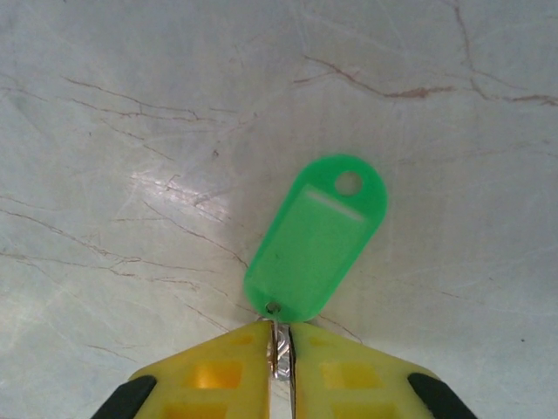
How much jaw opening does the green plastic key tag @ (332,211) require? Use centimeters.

2.2 centimeters

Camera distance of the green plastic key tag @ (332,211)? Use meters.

0.080 meters

